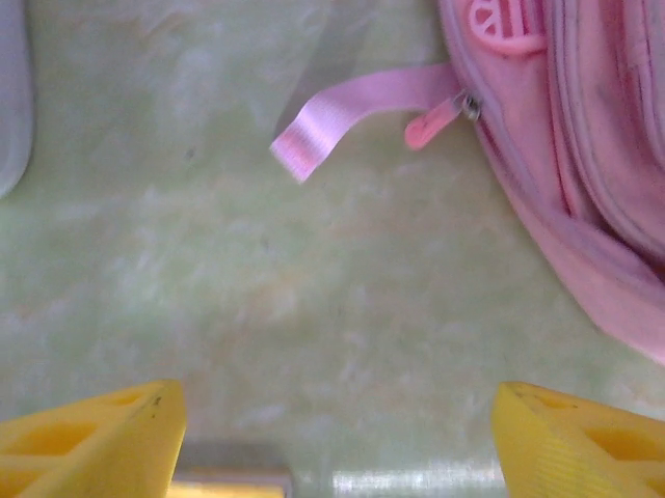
From the camera, how far is point (605, 284) in mm? Number only.
Answer:
173
Depth reading at point (124, 183) in mm? Number only.
Answer:
214
Give me the range from the camera to the strap @ (343, 109). Give it in mm. Number only.
Answer:
190
